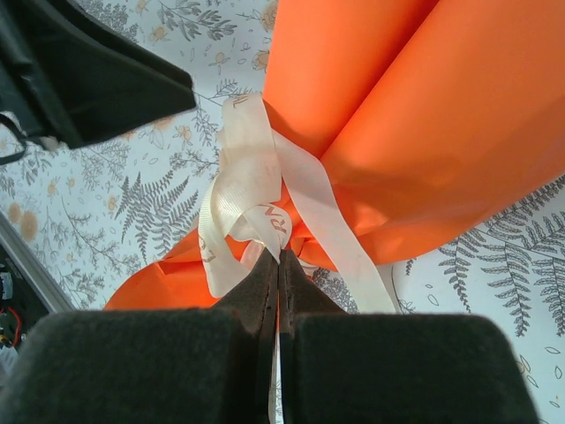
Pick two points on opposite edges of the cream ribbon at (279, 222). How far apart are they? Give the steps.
Physical size ~ 7.6 cm
Edges: (203, 262), (333, 194)
Size in pixels = sqrt((333 - 203)**2 + (262 - 194)**2) = 147 px
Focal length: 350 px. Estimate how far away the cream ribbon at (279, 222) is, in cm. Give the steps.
Distance = focal length * physical size / size in pixels = 350 * 7.6 / 147 = 18.1 cm
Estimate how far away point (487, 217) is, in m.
0.197
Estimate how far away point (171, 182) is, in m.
0.340
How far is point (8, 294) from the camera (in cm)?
44.1
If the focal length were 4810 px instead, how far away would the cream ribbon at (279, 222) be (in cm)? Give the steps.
Distance = focal length * physical size / size in pixels = 4810 * 7.6 / 147 = 248.7 cm
